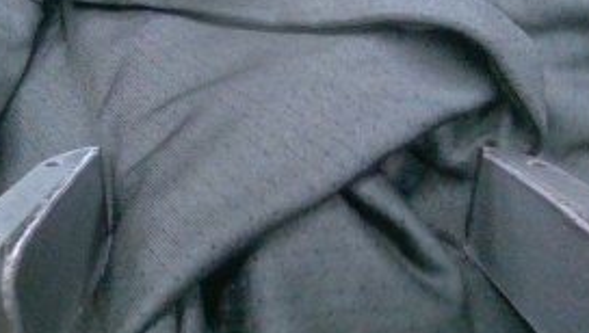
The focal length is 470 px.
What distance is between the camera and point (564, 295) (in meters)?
0.081

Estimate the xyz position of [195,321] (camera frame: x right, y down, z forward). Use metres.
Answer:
(-0.019, 0.029, 0.090)

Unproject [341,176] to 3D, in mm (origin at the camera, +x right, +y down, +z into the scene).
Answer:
(10, 2, 104)

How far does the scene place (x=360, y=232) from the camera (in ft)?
0.333

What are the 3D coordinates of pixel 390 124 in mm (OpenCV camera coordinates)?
(21, -9, 106)

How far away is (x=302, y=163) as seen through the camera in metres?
0.123

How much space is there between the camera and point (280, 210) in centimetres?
11.7

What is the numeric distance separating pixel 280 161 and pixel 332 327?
0.042 m

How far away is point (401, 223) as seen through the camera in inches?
3.98

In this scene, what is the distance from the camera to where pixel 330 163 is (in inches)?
4.36

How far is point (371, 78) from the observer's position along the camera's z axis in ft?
0.393

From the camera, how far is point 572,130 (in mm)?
141

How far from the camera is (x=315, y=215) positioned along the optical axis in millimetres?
123

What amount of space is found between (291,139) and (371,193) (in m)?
0.024
